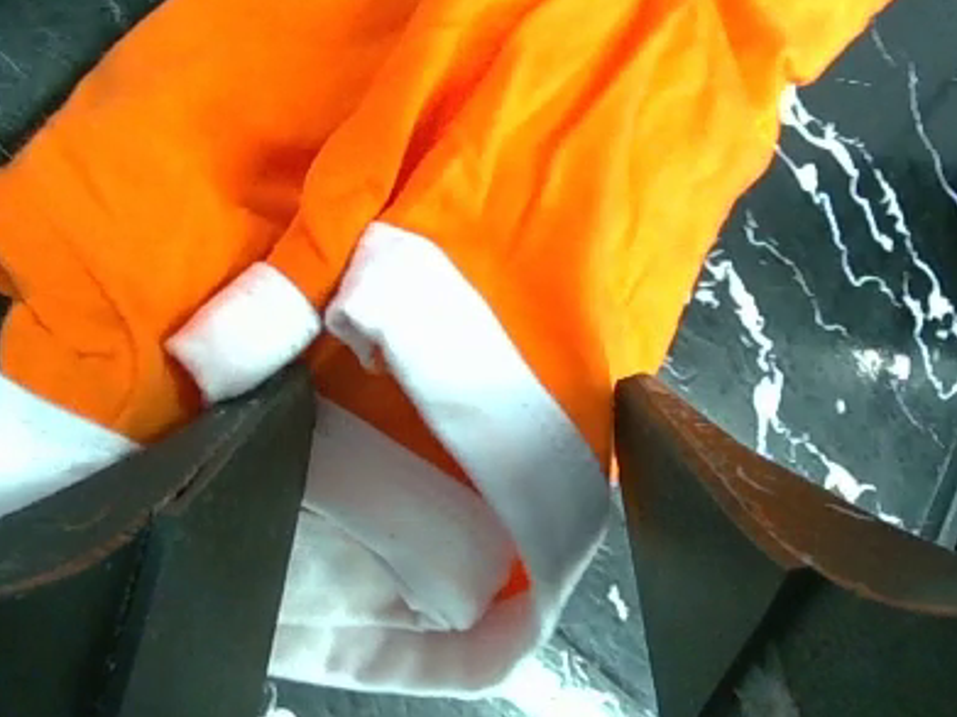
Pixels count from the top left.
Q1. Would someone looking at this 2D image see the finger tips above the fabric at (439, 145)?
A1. no

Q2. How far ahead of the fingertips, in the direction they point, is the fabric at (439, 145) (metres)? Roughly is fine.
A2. about 0.02 metres

